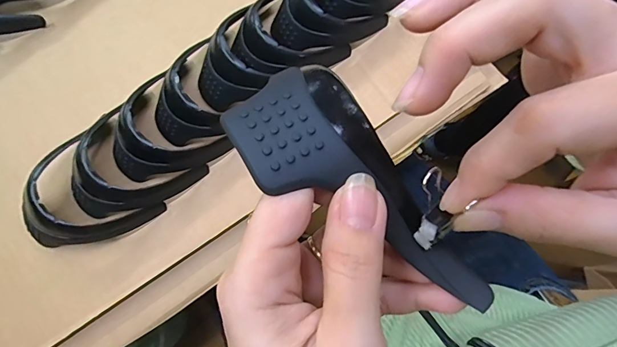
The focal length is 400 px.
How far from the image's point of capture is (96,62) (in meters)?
0.316

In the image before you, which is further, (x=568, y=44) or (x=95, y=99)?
(x=95, y=99)

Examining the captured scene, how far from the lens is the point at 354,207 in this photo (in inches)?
5.21

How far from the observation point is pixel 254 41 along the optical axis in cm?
29.2

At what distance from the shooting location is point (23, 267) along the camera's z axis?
288mm

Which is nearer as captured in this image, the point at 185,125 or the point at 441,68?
the point at 441,68

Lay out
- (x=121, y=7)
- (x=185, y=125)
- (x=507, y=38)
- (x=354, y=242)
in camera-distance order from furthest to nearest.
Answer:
(x=121, y=7)
(x=185, y=125)
(x=354, y=242)
(x=507, y=38)

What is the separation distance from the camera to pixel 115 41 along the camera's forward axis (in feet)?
1.047

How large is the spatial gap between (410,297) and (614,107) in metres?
0.092

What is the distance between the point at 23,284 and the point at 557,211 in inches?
13.25

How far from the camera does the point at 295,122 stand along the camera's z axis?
0.444 feet

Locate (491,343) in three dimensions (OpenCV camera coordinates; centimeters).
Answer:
(10.5, 9.7, 22.6)

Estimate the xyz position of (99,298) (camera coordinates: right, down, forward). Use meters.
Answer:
(-0.153, 0.091, 0.289)

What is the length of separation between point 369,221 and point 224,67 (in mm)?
197

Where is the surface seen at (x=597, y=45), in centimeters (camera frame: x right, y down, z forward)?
(8.2, -3.6, 11.2)

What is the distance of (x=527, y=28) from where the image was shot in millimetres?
107

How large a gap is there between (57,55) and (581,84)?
35.1 cm

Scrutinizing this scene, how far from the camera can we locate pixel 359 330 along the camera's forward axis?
4.63 inches

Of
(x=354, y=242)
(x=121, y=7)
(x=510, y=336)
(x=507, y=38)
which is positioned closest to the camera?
(x=507, y=38)

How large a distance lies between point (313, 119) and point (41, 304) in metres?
0.273

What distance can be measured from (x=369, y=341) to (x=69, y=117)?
11.40 inches

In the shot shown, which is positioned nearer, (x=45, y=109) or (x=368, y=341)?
(x=368, y=341)

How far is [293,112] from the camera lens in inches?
5.40
